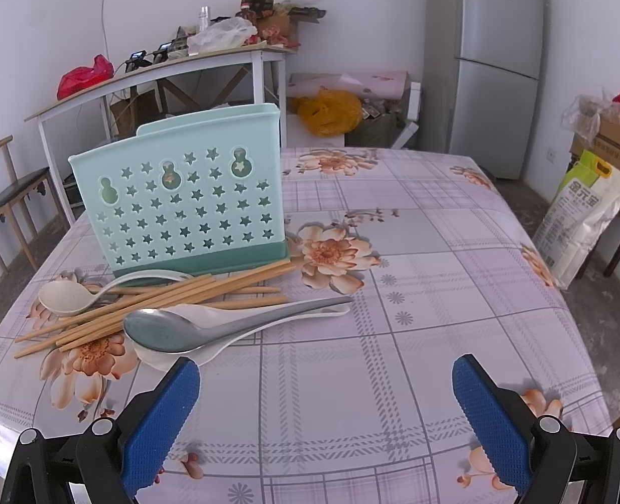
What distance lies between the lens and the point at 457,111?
1.485 metres

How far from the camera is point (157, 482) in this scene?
12.8 cm

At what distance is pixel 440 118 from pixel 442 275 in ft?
5.821

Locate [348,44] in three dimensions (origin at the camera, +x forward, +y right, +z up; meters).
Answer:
(1.797, 0.239, 1.457)

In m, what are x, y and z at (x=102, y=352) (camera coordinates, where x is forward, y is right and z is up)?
(0.208, -0.178, -0.080)

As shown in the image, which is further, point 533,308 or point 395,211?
point 395,211

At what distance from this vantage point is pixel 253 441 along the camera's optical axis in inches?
6.12

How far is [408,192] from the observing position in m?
0.432

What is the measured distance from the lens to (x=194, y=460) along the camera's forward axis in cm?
14.3

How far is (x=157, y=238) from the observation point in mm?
257

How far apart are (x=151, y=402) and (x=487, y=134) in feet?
6.499

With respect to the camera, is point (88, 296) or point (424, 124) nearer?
point (88, 296)

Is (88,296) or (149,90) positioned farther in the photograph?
(149,90)

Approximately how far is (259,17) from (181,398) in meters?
2.046

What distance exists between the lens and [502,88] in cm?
135.3

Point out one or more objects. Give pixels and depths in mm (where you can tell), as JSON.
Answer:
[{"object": "rice bag", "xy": [581, 217], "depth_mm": 780}, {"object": "cream spoon", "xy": [69, 297], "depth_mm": 250}, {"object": "mint-green utensil holder", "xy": [190, 199], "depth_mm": 245}, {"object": "white spoon", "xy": [169, 355]}, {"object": "fridge", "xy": [491, 56], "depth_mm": 1254}, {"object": "metal spoon", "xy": [198, 333], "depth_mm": 224}]

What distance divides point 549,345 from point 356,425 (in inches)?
7.17

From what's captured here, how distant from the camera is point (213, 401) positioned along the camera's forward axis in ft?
0.586
